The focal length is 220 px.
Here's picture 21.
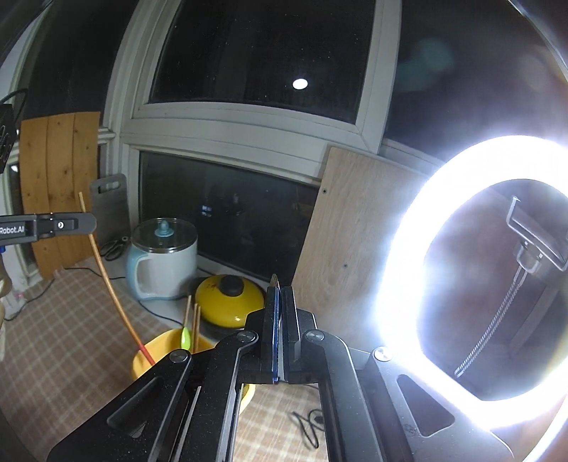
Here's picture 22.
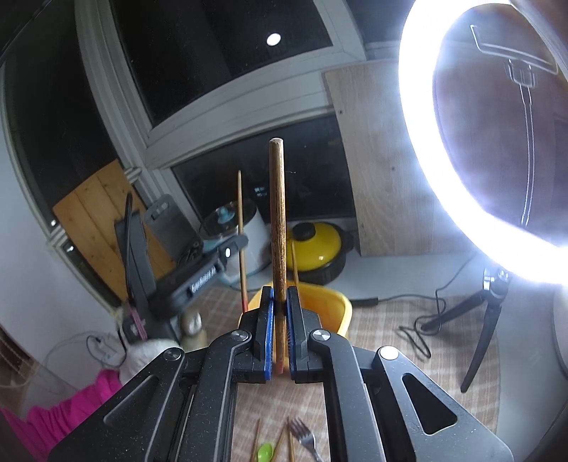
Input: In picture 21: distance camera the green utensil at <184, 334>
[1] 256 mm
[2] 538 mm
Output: 1
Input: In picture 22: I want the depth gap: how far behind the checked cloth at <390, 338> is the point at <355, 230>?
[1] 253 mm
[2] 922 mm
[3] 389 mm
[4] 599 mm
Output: 1
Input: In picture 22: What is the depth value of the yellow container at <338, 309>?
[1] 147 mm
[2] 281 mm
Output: 2
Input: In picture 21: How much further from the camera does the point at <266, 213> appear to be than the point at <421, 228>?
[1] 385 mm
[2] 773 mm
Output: 1
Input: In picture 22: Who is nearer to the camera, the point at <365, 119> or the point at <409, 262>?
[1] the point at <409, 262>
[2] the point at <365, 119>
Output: 2
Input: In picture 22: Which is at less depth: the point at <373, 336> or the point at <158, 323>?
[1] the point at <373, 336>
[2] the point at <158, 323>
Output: 2
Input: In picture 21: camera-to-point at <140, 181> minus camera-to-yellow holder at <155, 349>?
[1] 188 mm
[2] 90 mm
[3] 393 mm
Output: 3
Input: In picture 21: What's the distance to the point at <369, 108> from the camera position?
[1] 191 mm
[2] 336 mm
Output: 2
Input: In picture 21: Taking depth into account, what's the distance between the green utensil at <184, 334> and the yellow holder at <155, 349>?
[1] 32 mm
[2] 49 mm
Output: 2
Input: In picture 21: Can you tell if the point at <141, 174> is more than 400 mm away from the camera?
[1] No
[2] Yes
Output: 2
